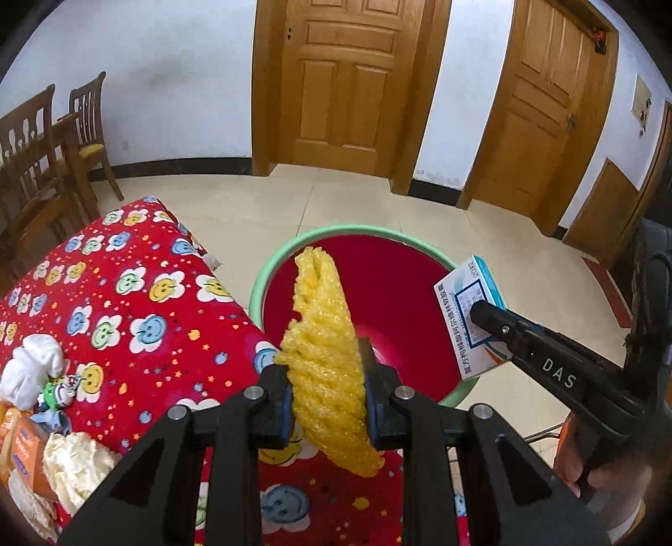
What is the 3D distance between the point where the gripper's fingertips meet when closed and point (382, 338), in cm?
33.8

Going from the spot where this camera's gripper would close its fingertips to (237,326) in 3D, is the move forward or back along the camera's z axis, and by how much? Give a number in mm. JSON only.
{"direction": "forward", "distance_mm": 48}

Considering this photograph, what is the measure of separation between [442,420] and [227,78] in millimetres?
1628

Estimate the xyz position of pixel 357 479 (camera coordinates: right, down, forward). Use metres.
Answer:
(0.014, 0.115, 0.115)

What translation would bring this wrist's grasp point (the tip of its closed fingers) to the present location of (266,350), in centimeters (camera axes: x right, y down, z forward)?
(-4.6, 1.6, 4.1)

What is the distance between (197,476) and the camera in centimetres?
4.9

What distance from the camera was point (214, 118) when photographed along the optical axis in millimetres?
1217

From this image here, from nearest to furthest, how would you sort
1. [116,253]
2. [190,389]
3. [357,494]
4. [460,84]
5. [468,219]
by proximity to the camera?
[357,494] < [190,389] < [116,253] < [460,84] < [468,219]

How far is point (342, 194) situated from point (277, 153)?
571 millimetres

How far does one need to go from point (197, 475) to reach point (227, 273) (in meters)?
0.978

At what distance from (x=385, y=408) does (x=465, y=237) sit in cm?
144.5

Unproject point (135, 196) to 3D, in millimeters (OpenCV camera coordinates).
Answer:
(-1321, -544, 1291)

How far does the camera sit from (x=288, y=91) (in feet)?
4.173

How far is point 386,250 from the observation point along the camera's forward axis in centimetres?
33.0

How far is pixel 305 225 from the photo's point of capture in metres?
1.199

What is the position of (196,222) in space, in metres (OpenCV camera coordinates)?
(-0.684, -0.278, 1.149)

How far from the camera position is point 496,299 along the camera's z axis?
0.163 m

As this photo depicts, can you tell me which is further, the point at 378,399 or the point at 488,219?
the point at 488,219

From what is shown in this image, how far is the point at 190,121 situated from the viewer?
121.6 cm

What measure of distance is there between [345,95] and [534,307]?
157.8cm

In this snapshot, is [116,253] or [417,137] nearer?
[116,253]

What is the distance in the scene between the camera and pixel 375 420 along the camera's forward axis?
2.72 inches

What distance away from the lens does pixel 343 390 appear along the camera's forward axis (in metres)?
0.082

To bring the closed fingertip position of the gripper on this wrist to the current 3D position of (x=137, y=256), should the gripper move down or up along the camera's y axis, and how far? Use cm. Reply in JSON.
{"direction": "up", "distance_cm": 5.8}

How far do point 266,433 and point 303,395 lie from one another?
0.022 meters

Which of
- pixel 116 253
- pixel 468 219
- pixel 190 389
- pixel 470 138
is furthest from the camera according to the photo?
pixel 468 219

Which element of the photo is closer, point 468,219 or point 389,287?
point 389,287
